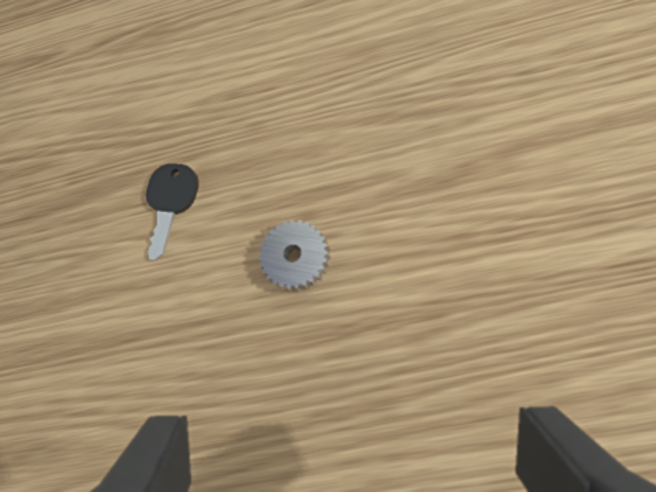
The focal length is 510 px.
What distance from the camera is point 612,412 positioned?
17.1 cm

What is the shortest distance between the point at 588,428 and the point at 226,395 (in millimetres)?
127

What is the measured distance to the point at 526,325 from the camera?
18.4 centimetres

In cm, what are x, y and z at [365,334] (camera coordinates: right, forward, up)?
(1.4, 19.2, -3.3)

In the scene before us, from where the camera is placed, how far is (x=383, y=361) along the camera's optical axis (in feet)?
0.618

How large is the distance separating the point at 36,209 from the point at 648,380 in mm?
257

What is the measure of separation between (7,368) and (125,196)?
0.088 meters

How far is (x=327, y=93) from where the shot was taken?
8.90 inches

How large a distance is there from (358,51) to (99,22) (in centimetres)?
13.9

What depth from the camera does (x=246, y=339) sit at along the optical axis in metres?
0.200

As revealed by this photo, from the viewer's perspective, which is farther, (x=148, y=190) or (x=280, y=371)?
(x=148, y=190)

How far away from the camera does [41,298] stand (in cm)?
22.1

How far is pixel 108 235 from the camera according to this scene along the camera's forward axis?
0.224m

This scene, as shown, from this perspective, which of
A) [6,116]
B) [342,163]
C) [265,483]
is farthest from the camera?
[6,116]

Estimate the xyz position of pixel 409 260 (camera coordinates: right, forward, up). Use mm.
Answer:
(31, 198, -6)

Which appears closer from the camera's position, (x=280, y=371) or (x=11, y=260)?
(x=280, y=371)

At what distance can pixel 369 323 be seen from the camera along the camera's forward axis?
0.193 m
